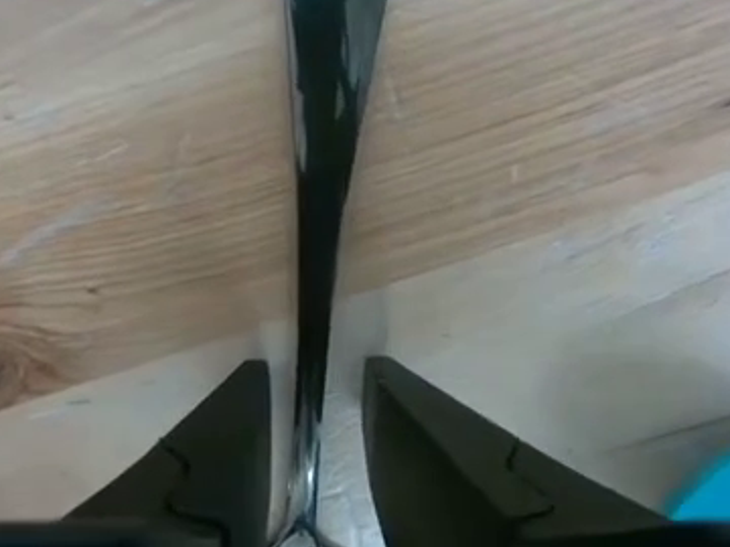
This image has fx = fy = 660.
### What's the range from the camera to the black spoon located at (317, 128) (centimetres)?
9.5 cm

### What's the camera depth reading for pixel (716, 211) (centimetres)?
11.1 cm

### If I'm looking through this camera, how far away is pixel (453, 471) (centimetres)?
7.0 cm

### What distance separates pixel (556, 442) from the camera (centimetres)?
12.2 cm

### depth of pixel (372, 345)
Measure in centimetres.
11.0 cm

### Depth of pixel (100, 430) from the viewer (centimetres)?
10.8 cm

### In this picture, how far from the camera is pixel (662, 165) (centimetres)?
10.7 cm

